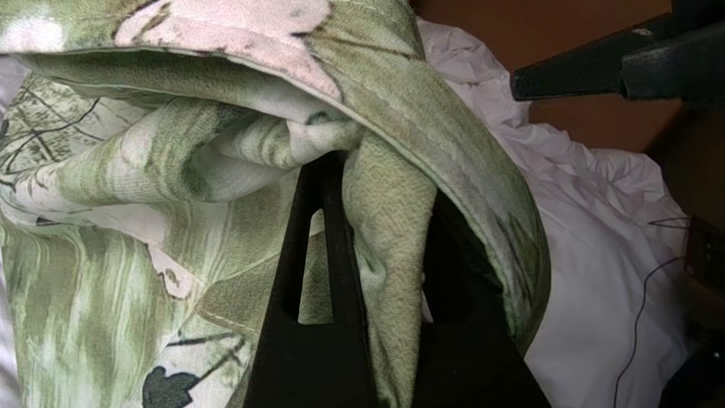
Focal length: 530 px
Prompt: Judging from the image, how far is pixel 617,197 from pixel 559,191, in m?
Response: About 0.341 m, straight-line.

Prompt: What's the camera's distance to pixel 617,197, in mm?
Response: I'd say 1611 mm.

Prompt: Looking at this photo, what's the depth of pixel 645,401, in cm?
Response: Close to 109.6 cm.

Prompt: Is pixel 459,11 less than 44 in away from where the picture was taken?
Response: no

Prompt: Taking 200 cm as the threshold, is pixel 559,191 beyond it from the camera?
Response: no

